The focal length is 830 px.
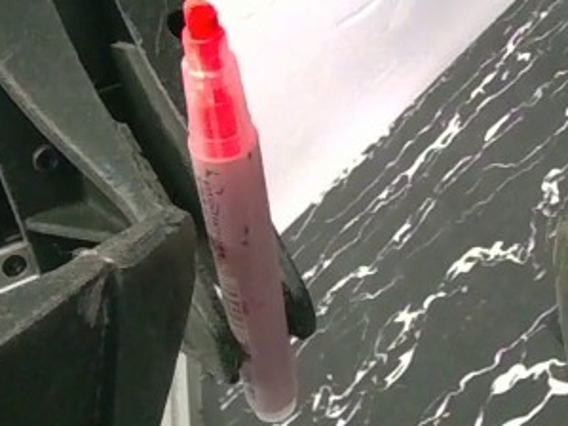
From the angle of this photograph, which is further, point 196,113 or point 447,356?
point 447,356

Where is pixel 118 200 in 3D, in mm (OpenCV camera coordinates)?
(-33, -3, 178)

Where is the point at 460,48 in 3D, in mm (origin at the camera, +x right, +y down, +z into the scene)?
(156, -145, 709)

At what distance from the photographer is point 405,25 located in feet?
2.365

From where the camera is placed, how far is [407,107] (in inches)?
28.17

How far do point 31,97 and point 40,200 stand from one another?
0.094ft

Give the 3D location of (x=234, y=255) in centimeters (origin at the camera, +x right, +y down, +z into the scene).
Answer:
(-0.8, 0.7, 14.8)

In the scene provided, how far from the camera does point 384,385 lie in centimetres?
48.3

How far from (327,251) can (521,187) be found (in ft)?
0.629

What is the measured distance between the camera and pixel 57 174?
0.663 ft

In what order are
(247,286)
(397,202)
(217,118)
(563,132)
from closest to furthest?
(217,118), (247,286), (563,132), (397,202)

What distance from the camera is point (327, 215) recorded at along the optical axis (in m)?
0.695

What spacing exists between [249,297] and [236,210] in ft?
0.070

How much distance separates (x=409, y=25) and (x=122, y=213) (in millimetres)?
574

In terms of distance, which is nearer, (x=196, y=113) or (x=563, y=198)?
(x=196, y=113)

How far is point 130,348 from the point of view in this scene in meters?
0.120

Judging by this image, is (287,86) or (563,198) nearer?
(563,198)

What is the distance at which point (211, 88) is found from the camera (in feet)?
0.411

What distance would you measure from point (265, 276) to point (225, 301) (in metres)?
0.010

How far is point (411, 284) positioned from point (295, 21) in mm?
284

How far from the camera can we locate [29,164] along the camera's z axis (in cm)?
20.1

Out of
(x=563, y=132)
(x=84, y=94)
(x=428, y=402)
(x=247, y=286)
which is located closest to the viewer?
(x=247, y=286)

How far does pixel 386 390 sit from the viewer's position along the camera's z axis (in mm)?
479
